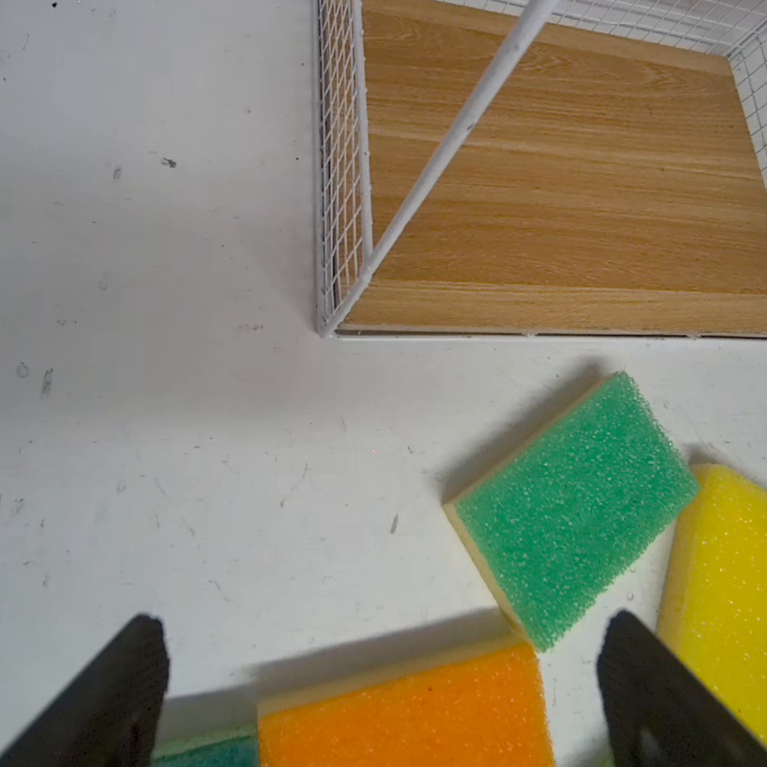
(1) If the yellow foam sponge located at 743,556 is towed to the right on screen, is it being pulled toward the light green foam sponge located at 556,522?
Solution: no
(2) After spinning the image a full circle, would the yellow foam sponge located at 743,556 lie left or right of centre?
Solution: right
